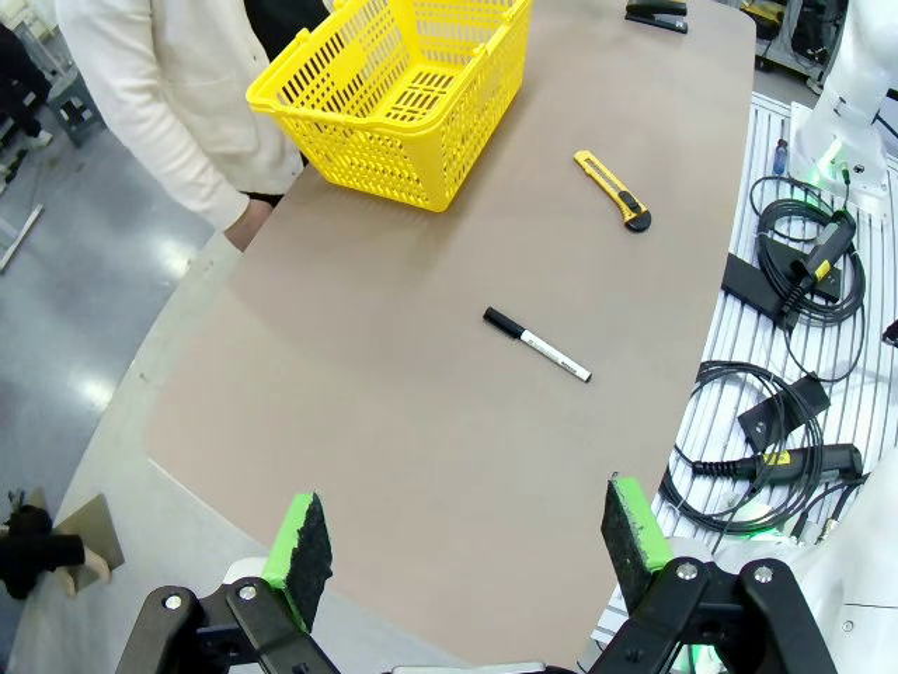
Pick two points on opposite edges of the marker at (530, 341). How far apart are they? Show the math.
Real size ≈ 13.5 cm
Opposite edges: (485, 311), (588, 380)
Apparent size = √((588 − 485)² + (380 − 311)²) = 124 px
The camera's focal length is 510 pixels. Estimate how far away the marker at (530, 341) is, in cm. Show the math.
Distance from the camera = focal length × real size ÷ apparent size = 510 × 13.5 ÷ 124 = 55.5 cm
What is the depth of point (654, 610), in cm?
8.1
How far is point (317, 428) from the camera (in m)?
0.550
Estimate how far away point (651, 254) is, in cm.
56.9
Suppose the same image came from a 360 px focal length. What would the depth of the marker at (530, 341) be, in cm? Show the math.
Distance from the camera = focal length × real size ÷ apparent size = 360 × 13.5 ÷ 124 = 39.2 cm
